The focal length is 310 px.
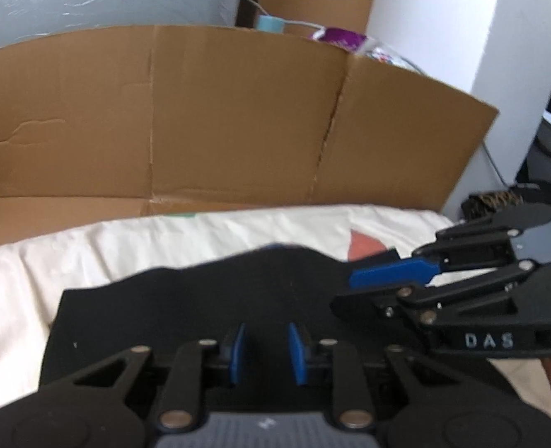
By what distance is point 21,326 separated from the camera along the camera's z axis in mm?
167

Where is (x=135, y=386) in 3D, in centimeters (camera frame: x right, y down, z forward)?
(-3.7, 4.2, 6.7)

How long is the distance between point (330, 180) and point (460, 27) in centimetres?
33.3

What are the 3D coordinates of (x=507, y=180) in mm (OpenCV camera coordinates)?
(452, -98, 471)

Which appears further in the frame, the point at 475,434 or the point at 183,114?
the point at 183,114

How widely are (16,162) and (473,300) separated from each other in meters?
0.489

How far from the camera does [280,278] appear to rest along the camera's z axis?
21.7 cm

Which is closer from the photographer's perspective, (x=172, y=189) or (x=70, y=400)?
(x=70, y=400)

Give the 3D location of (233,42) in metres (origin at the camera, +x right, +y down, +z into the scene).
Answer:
(-0.042, -0.189, 0.275)

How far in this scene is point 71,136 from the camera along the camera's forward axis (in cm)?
30.4

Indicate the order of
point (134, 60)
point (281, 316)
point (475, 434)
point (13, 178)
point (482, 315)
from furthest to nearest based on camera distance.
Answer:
1. point (13, 178)
2. point (134, 60)
3. point (281, 316)
4. point (482, 315)
5. point (475, 434)

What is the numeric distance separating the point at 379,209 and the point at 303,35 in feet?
1.289

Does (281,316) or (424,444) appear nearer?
(424,444)

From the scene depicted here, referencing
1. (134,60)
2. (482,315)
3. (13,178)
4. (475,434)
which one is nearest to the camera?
(475,434)

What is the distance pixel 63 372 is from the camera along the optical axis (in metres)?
0.140

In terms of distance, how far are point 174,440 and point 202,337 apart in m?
0.136

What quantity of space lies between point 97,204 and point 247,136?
20.7 cm

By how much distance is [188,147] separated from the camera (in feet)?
1.121

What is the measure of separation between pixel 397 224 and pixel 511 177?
337 millimetres

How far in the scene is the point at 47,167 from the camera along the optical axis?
31.6cm

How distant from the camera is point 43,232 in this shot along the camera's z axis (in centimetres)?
28.8

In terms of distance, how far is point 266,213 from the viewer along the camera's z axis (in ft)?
1.153

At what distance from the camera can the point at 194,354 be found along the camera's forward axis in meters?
0.086
